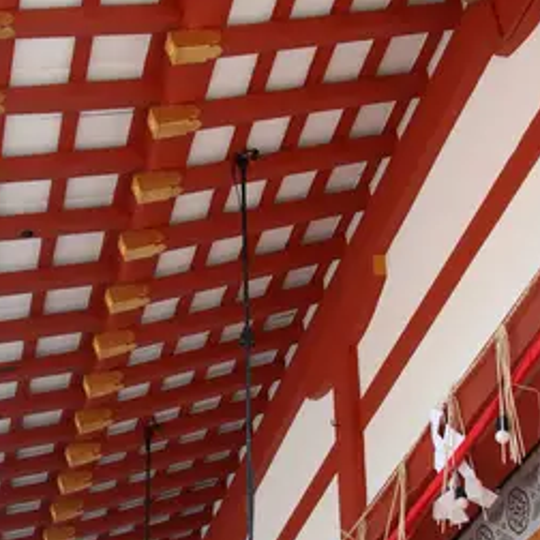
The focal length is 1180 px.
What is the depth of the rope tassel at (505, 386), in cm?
333.6
